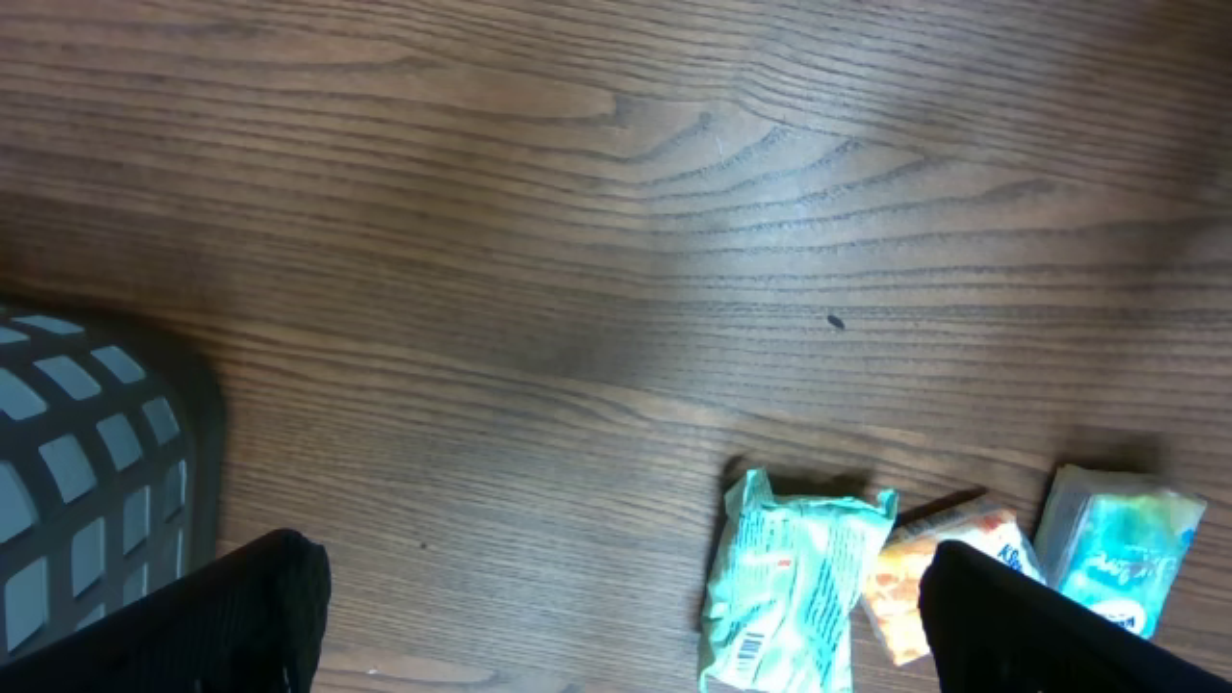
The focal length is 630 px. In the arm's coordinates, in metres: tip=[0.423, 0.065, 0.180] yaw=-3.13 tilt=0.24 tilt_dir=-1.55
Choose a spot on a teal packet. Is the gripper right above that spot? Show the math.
Teal packet: at (801, 541)
Going straight down, the gripper lands at: (618, 337)
Offset right in the picture ≈ 0.079 m
Offset up in the picture ≈ -0.084 m
Picture right, in the arm's axes = (cos(yaw), sin(yaw)) = (cos(-3.13), sin(-3.13)) = (-1.000, -0.012)
Picture up, in the arm's axes = (-sin(yaw), cos(yaw)) = (0.012, -1.000)
Move = offset right × picture right + offset up × picture up = 0.079 × (-1.000, -0.012) + (-0.084) × (0.012, -1.000) = (-0.080, 0.083) m
New position = tip + move = (0.423, 0.065) + (-0.080, 0.083) = (0.343, 0.148) m
Distance to move = √((-0.080)² + 0.083²) = 0.115 m
Lined up (within 0.02 m)? 0.115 ≥ 0.02, so no
